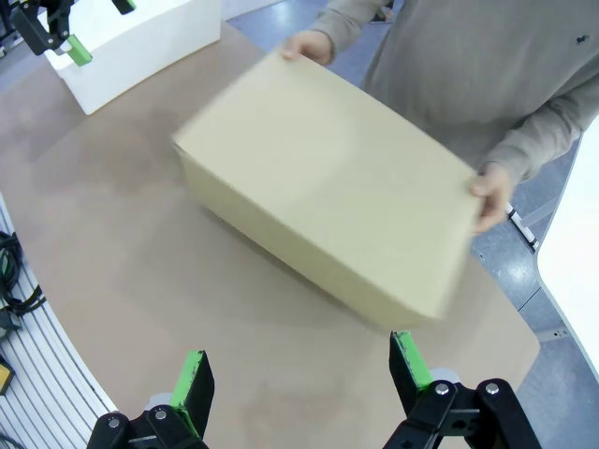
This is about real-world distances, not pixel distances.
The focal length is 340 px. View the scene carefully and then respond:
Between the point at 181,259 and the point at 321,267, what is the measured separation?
0.718 feet

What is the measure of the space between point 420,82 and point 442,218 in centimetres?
29.2

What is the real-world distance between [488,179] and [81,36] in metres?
0.685

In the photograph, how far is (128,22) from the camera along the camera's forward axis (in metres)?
0.453

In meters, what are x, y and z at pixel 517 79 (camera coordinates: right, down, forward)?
(0.326, -0.226, 0.400)

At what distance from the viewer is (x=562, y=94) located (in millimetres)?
409

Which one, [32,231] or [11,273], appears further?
[11,273]

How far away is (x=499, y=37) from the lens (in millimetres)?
372

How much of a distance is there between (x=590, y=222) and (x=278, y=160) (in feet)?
2.742

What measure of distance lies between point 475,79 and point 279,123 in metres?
0.323

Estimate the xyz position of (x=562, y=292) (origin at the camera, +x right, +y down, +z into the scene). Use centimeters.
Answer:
(56.3, 13.1, 56.8)

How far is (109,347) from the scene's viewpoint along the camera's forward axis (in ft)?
1.383

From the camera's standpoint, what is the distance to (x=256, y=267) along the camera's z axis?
1.622 ft

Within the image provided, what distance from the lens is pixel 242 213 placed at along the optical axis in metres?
0.405

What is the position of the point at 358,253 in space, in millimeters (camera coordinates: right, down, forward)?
(62, 24, 350)

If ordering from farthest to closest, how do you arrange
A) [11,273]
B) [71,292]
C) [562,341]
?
[562,341] > [11,273] > [71,292]

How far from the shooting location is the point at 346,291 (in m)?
0.417

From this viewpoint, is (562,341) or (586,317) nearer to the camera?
(586,317)

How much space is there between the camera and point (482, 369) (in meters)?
0.488

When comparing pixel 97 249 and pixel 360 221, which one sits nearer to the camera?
pixel 360 221

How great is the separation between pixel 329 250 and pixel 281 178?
94 mm

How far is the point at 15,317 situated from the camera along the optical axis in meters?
0.497

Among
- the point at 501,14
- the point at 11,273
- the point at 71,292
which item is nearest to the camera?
the point at 501,14
